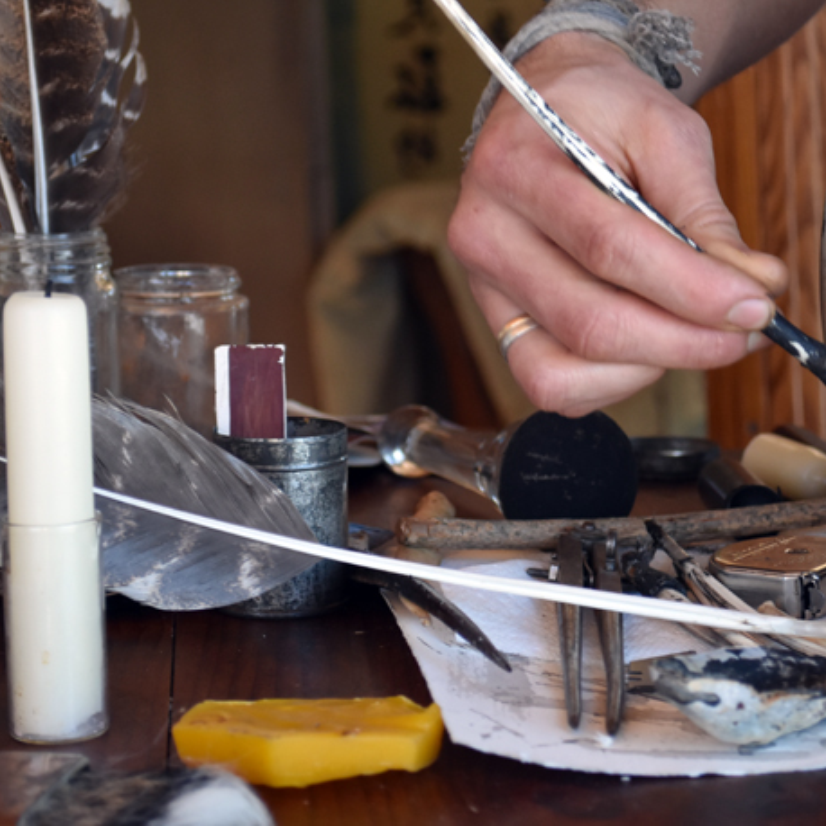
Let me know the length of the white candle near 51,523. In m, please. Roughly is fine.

My estimate is 0.13 m.

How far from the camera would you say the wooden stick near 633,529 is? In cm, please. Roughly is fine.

Maybe 70 cm.

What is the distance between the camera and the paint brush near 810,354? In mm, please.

609 mm or so.

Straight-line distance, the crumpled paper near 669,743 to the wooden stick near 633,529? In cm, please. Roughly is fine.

Best guess: 19 cm.

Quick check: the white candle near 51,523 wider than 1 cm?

Yep.

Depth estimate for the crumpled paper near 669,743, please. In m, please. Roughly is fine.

Estimated at 0.52 m.

